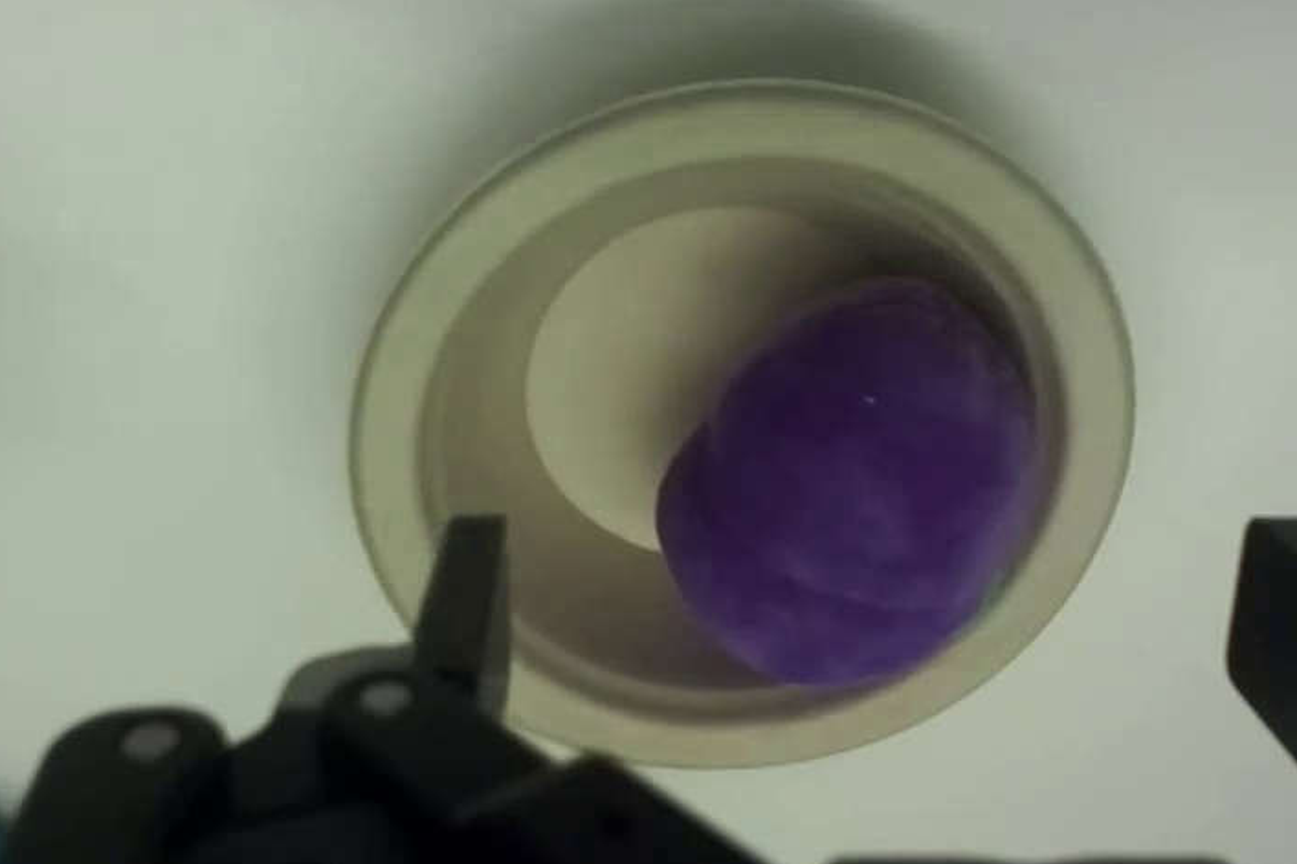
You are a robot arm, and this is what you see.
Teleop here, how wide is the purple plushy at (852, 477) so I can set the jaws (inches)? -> approximately 3.2 inches
